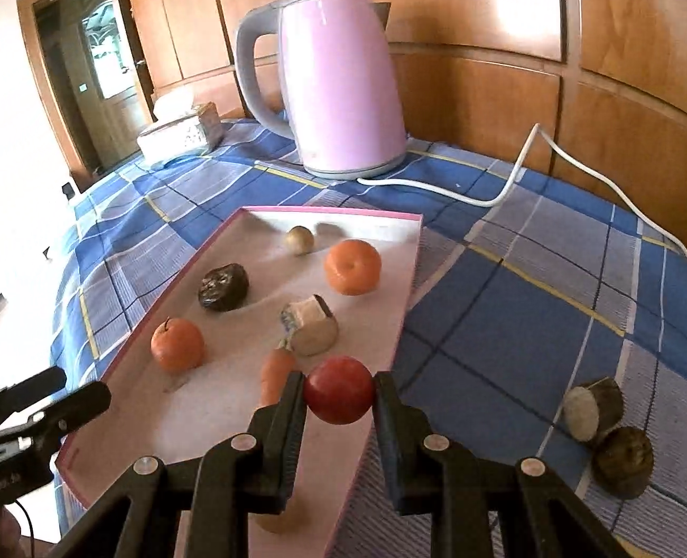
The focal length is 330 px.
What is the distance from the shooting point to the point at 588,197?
315mm

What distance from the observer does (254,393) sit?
196 millimetres

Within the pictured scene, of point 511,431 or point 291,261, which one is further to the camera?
point 291,261

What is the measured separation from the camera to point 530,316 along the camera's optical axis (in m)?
0.218

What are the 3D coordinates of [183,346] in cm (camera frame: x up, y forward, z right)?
(-4.5, 19.7, -10.8)

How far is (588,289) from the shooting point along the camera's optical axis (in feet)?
0.748

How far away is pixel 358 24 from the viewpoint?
0.913 ft

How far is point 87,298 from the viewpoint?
300 millimetres

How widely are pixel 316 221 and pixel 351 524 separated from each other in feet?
0.825

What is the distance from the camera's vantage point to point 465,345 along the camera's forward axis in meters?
0.210

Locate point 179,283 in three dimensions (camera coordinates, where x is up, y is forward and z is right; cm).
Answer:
(-0.3, 25.5, -14.1)

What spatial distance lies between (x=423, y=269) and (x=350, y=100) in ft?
0.705

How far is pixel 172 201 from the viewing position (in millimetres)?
465

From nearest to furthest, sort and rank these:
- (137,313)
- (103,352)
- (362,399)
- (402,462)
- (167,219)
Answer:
(402,462)
(362,399)
(103,352)
(137,313)
(167,219)

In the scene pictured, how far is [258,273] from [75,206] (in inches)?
29.06

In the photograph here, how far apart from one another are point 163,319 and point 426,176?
331 millimetres

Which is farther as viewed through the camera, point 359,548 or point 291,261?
point 291,261

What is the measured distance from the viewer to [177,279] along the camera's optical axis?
254 mm

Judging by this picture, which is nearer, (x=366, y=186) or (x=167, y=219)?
(x=366, y=186)

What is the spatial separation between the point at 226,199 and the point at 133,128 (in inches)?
168.74

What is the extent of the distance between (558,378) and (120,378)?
1.042 ft

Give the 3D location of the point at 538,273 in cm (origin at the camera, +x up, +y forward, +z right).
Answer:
(0.6, 24.7, 17.0)

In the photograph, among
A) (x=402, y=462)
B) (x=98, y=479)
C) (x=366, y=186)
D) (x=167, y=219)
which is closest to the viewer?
(x=402, y=462)
